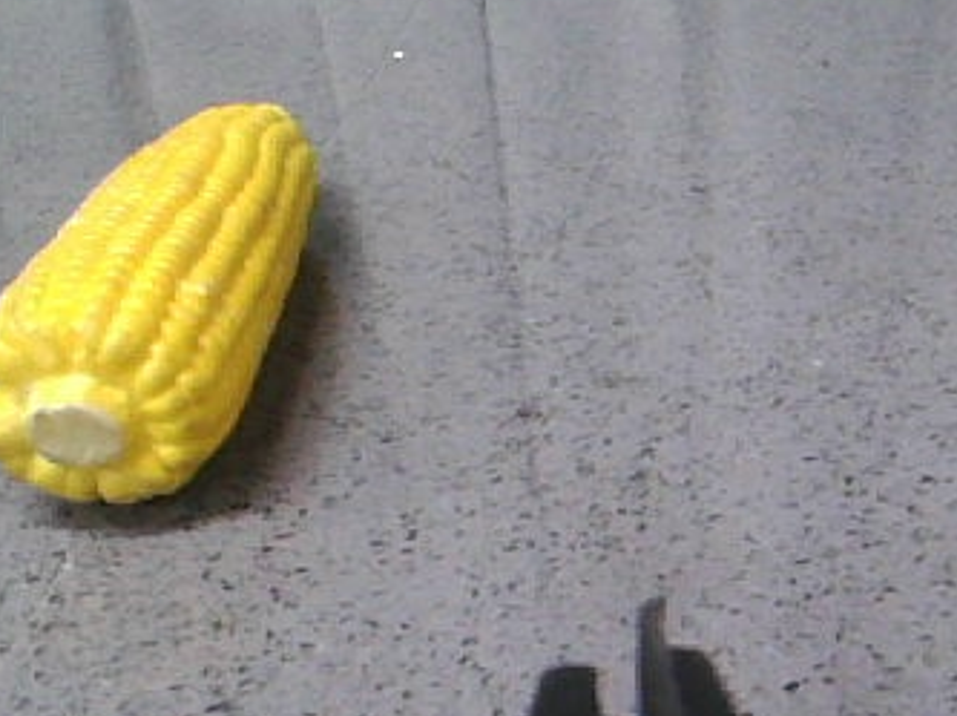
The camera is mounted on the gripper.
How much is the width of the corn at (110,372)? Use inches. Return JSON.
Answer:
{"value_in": 2.1}
